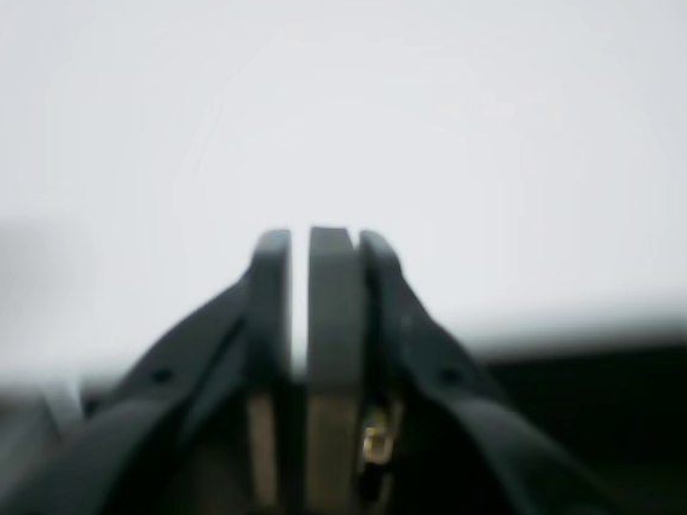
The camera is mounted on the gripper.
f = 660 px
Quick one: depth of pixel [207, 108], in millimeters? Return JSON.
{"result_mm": 205}

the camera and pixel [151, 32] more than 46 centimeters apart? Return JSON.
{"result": false}

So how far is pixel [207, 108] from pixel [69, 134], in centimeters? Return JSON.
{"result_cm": 4.8}

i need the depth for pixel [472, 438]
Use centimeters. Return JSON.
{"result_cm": 7.4}

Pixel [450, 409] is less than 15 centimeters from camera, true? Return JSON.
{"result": true}

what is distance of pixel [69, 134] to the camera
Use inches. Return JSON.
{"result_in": 8.4}

